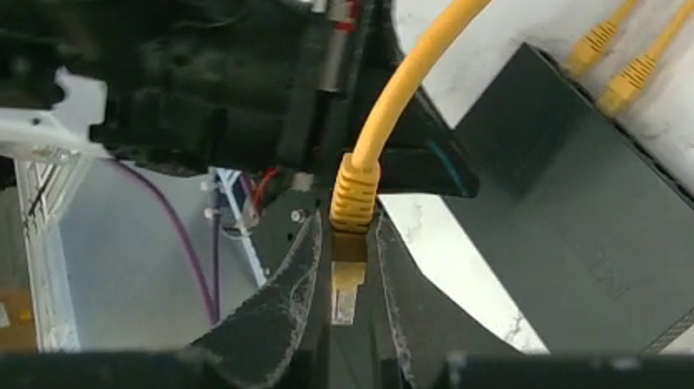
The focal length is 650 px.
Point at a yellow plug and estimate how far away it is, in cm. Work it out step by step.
Location: (626, 83)
Edges: (602, 110), (653, 59)
Apparent size = sqrt((653 - 602)**2 + (110 - 59)**2) = 72 px
Physical size ~ 3.5 cm
Distance = focal length * physical size / apparent size = 650 * 3.5 / 72 = 31.6 cm
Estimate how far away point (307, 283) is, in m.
0.102
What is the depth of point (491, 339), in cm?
8.1
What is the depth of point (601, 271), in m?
0.306
